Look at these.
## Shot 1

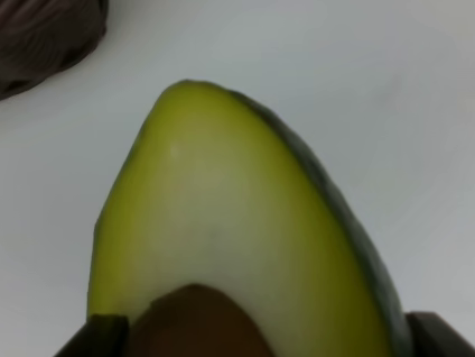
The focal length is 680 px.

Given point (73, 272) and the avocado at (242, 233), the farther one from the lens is point (73, 272).
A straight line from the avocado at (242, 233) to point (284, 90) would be five inches long.
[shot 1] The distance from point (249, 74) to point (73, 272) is three inches.
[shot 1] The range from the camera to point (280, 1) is nine inches.
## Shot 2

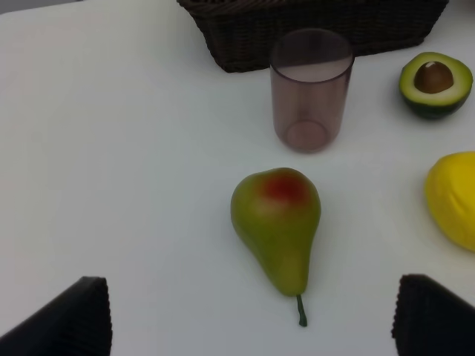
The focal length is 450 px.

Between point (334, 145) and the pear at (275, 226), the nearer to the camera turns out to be the pear at (275, 226).
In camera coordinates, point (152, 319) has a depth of fourteen inches.
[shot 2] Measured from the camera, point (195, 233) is fifteen inches away.
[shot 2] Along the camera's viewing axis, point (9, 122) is nineteen inches out.
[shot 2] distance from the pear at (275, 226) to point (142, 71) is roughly eleven inches
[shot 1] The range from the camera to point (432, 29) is nine inches.
